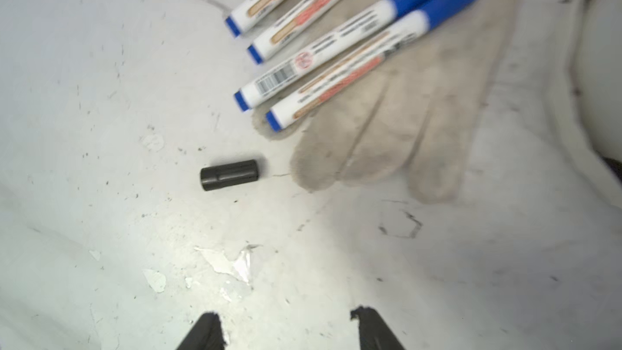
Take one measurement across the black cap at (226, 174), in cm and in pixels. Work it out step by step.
Real size ≈ 3.7 cm
Edges: (199, 180), (259, 168)
Size in pixels = √((259 - 199)² + (180 - 168)²) = 61 px
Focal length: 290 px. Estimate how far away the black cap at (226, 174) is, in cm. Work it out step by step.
Depth = focal length × real size / size in pixels = 290 × 3.7 / 61 = 17.6 cm
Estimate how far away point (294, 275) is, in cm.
17.5
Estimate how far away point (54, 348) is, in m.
0.19
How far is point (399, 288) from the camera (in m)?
0.17
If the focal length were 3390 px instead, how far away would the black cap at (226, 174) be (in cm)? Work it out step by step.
Depth = focal length × real size / size in pixels = 3390 × 3.7 / 61 = 205.6 cm
